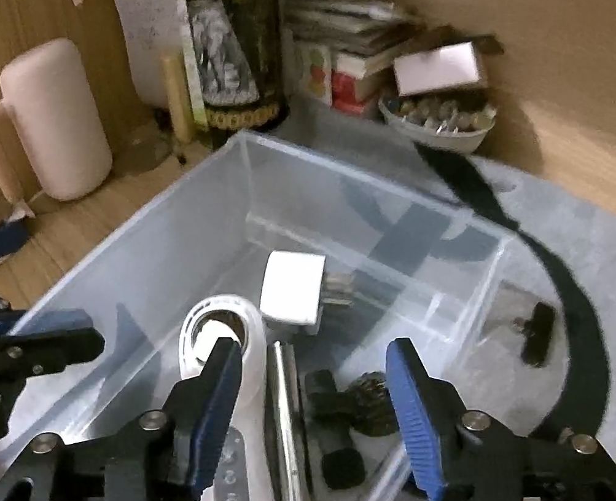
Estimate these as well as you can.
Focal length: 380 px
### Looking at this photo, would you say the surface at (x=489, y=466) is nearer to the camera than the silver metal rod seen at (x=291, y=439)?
Yep

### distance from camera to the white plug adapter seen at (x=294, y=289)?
19.0 centimeters or so.

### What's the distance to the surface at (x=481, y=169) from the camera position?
I'd estimate 29.2 centimeters.

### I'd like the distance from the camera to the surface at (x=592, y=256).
The camera is 23.7 centimeters from the surface at (x=592, y=256).

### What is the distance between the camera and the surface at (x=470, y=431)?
About 7.1 centimeters from the camera.

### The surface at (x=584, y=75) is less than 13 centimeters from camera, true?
Nope

